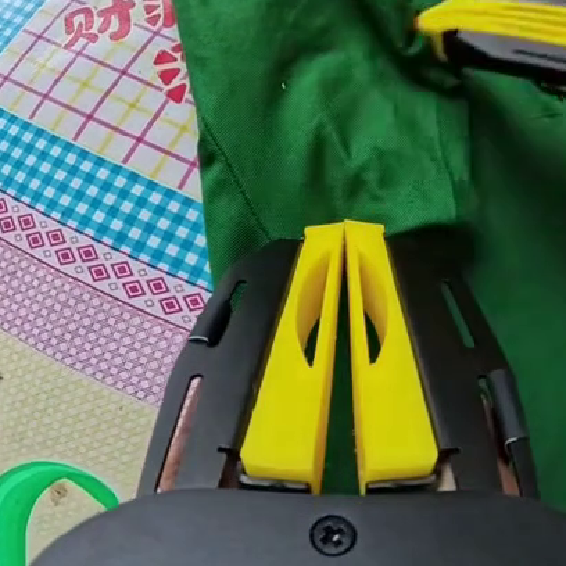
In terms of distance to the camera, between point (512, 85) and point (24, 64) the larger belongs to point (512, 85).
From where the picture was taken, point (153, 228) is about 7 in away.
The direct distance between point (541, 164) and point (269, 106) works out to 7 in.
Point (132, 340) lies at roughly 7 in from the camera.
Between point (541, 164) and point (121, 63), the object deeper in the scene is point (541, 164).
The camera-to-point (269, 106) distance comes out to 7 in.
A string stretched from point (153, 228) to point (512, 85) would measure 10 in.
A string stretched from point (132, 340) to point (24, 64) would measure 6 in.
